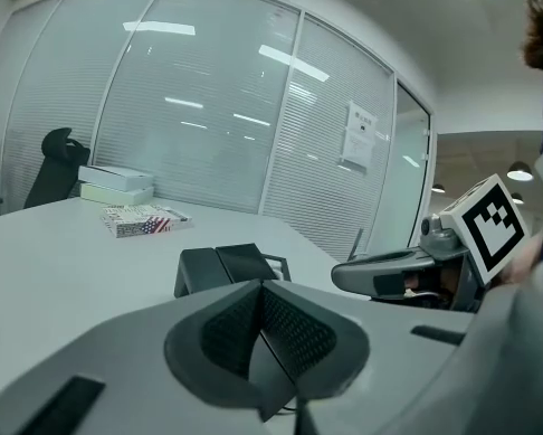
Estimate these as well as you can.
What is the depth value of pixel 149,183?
approximately 738 mm
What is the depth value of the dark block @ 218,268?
approximately 194 mm
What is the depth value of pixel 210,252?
approximately 207 mm
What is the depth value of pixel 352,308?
approximately 73 mm
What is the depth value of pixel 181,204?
approximately 829 mm
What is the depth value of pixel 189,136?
approximately 810 mm
